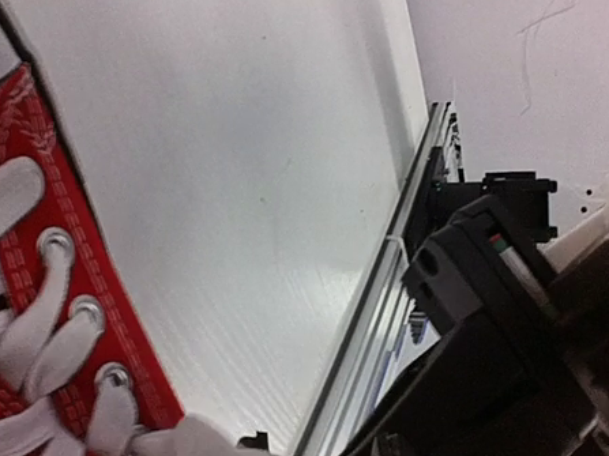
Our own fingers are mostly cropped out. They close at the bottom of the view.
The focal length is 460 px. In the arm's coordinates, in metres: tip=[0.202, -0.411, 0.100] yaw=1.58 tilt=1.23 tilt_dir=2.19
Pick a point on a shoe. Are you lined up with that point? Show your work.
Shoe: pixel (47, 436)
Where the gripper would land if lowered straight down: (181, 421)
Error right in the image ~ -0.043 m
Error up in the image ~ 0.007 m (measured parallel to the ground, though from here the point appears below the landing spot)
Image right, in the arm's axes = (cos(yaw), sin(yaw)) = (cos(1.58), sin(1.58)) = (-0.009, 1.000)
Image up, in the arm's axes = (-sin(yaw), cos(yaw)) = (-1.000, -0.009)
Move = error right * image right + error up * image up = -0.043 * (-0.009, 1.000) + 0.007 * (-1.000, -0.009) = (-0.007, -0.043) m
Goal = tip + move = (0.202, -0.411) + (-0.007, -0.043) = (0.195, -0.454) m
Distance to move = sqrt((-0.007)**2 + (-0.043)**2) = 0.044 m
Lined up (within 0.02 m)? 0.044 >= 0.02, so no
